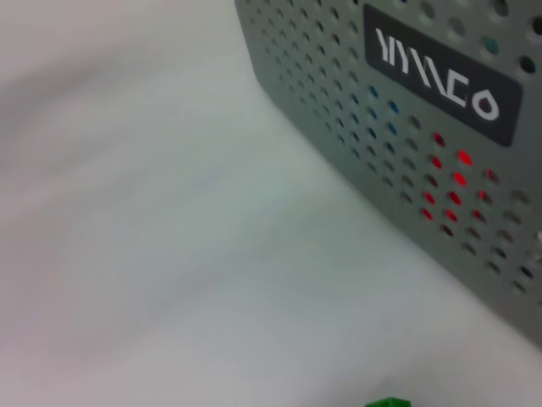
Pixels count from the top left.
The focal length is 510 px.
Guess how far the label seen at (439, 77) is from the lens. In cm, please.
14.2 cm
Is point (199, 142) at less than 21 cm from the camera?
No
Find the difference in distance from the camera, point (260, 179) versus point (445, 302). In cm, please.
5.5 cm
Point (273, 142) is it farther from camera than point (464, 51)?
Yes
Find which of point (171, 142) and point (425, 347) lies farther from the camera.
Point (171, 142)
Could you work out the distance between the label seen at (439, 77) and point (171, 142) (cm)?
18.8 cm
